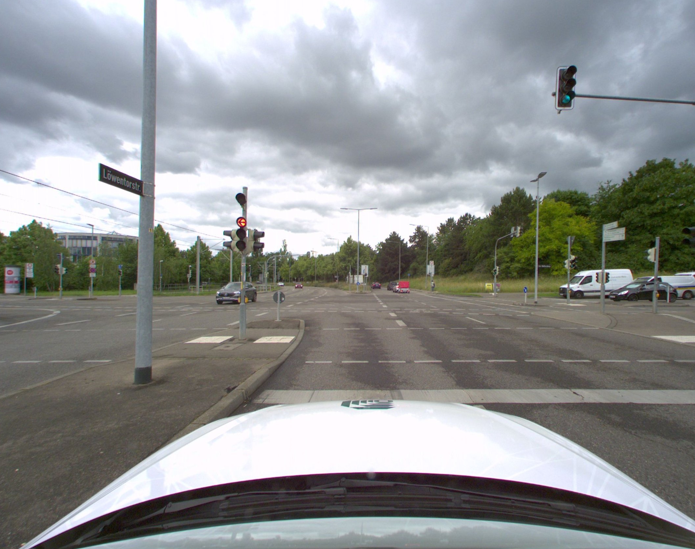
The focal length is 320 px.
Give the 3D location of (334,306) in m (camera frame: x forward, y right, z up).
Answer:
(19.69, -0.78, -1.99)

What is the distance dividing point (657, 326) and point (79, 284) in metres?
72.8

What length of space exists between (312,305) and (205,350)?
14205 millimetres

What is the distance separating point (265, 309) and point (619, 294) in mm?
24035

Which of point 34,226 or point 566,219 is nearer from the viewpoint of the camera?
point 566,219

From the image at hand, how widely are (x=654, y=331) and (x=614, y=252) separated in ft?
154

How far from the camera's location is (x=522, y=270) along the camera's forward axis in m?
47.0

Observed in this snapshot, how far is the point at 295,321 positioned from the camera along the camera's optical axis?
36.2ft

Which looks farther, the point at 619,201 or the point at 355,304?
the point at 619,201

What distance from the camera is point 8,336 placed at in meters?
9.89

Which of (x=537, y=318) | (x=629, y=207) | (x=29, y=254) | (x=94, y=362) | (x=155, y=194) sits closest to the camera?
(x=155, y=194)

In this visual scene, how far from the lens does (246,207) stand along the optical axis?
8.36m

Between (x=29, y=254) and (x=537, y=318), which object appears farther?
(x=29, y=254)

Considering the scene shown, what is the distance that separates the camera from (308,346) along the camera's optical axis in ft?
24.1

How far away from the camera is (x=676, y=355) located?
5965 mm

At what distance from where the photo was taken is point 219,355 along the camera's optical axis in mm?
6597

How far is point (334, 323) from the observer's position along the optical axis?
11.4 meters

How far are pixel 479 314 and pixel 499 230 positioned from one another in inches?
1754

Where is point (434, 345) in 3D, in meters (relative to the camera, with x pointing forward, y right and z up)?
(7.29, 2.04, -1.65)

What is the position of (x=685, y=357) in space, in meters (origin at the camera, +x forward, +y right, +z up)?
(5.81, 6.56, -1.59)

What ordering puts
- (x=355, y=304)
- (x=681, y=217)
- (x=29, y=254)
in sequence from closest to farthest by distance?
(x=355, y=304) → (x=681, y=217) → (x=29, y=254)

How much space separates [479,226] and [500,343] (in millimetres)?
55472

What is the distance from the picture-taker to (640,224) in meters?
41.7
